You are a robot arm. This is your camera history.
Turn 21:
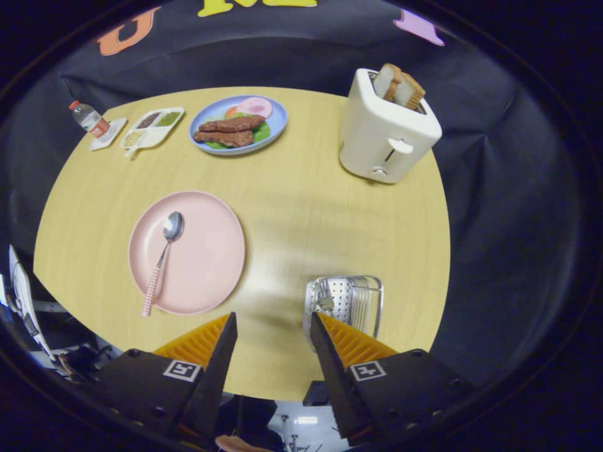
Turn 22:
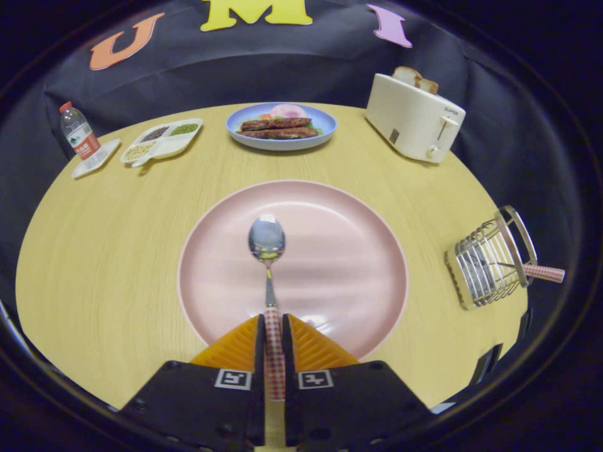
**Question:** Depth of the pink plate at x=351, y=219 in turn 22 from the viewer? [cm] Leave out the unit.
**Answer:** 21.4

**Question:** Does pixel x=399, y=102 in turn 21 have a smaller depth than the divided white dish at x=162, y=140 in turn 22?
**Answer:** Yes.

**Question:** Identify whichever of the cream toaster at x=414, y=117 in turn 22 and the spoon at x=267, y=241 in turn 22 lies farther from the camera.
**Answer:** cream toaster

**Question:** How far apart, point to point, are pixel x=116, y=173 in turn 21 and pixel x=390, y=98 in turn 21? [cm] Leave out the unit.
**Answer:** 59.4

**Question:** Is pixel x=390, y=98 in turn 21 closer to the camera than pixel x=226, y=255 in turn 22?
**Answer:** No.

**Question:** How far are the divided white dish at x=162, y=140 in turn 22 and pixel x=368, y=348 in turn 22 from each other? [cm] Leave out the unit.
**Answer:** 46.4

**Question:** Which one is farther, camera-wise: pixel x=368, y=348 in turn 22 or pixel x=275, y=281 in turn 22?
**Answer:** pixel x=275, y=281 in turn 22

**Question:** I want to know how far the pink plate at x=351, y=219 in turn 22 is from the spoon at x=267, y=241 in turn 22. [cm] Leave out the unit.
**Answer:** 9.3

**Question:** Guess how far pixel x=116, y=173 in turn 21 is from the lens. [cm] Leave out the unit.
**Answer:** 31.2

